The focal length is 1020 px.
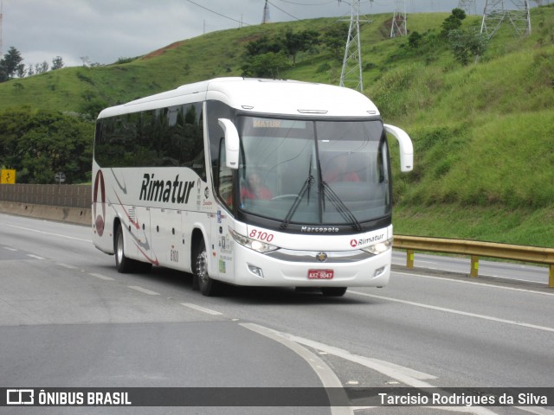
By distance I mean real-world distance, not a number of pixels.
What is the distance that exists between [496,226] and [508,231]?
1.09 meters

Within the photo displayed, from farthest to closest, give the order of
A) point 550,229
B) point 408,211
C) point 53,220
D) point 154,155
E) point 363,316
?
point 53,220
point 408,211
point 550,229
point 154,155
point 363,316

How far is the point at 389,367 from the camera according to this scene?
9227 millimetres

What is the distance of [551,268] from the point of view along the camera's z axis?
59.9 ft

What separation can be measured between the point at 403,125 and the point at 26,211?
23300 mm

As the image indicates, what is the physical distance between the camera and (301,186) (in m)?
14.5

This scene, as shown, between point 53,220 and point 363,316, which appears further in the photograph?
point 53,220

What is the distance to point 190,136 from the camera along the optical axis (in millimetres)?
16531

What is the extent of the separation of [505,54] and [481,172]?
19.5 meters

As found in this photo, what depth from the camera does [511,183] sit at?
37812mm

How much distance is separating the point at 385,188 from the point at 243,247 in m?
2.36

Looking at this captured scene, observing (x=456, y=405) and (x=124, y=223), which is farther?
(x=124, y=223)

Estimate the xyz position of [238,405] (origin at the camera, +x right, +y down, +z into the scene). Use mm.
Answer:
(-281, 1442, 7430)

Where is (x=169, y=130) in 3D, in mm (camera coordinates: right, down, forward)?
(-1873, -1332, 17719)

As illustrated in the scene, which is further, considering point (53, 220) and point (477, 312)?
point (53, 220)

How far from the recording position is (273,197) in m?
14.4

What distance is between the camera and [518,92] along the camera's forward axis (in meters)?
48.4

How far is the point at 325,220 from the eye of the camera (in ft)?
47.3

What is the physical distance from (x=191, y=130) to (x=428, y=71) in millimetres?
45882

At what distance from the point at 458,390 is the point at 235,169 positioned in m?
6.90

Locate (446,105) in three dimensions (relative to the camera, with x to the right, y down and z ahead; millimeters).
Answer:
(8783, -5279, 52906)

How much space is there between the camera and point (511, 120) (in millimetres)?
44000

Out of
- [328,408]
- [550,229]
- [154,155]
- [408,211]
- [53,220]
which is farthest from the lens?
[53,220]
